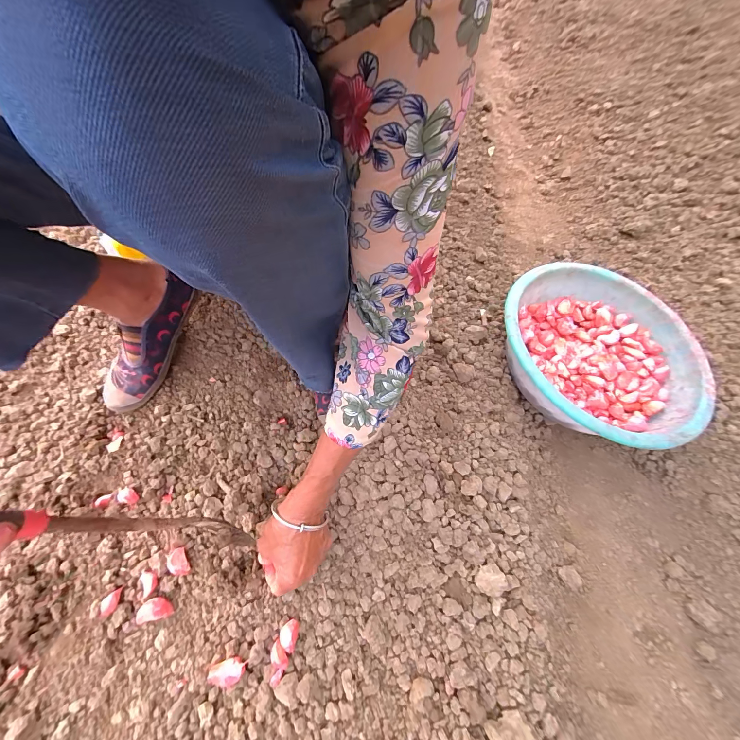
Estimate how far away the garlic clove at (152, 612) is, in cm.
37.9
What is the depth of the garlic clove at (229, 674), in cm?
35.1
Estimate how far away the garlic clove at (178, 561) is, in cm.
39.6
